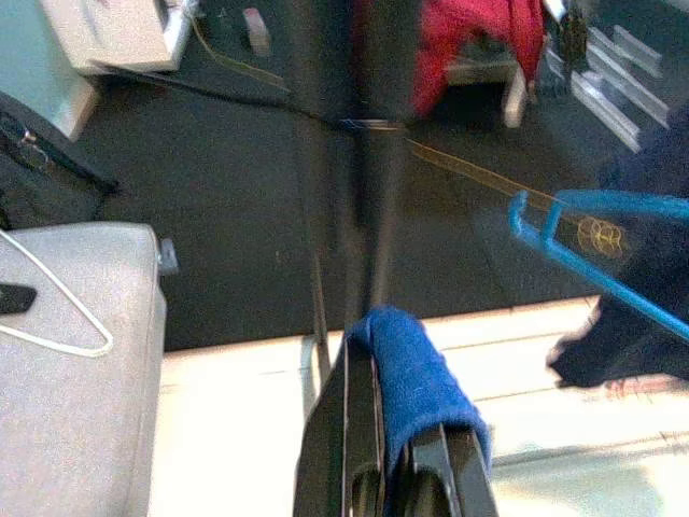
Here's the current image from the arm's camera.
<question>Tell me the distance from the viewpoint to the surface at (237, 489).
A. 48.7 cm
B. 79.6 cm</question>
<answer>B.</answer>
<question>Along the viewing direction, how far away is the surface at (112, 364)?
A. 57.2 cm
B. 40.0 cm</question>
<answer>A.</answer>
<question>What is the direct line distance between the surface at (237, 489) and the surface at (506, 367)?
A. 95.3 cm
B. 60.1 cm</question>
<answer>B.</answer>
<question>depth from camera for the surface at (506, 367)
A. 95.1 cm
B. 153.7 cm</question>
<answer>A.</answer>
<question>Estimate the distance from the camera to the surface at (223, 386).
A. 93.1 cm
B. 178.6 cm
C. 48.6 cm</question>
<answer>A.</answer>
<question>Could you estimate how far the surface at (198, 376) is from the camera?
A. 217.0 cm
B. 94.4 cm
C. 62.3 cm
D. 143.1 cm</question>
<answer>B.</answer>
